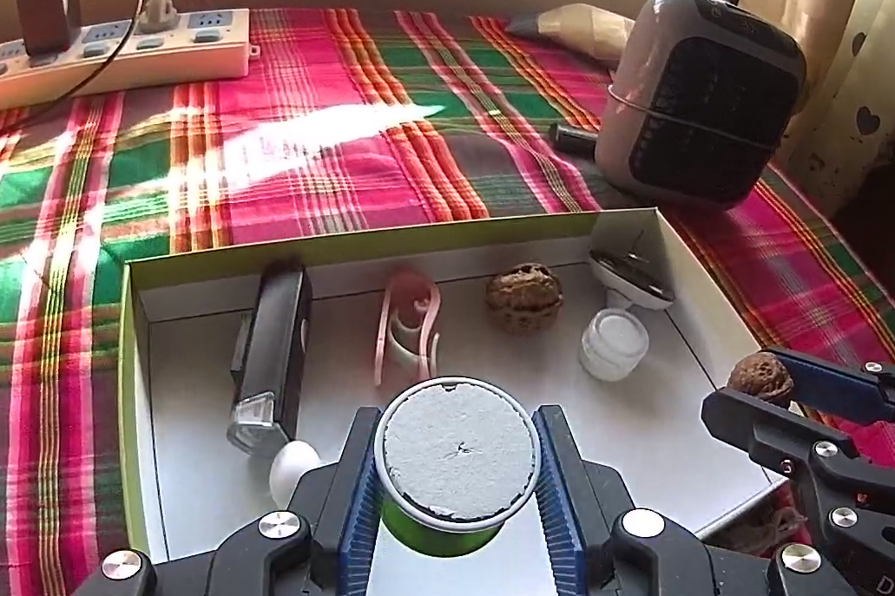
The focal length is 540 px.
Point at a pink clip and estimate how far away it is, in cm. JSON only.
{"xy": [411, 305], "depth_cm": 20.5}
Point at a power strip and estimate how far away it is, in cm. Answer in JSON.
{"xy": [207, 43], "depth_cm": 30.2}
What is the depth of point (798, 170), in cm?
82.8
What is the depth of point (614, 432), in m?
0.204
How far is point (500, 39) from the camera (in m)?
0.462
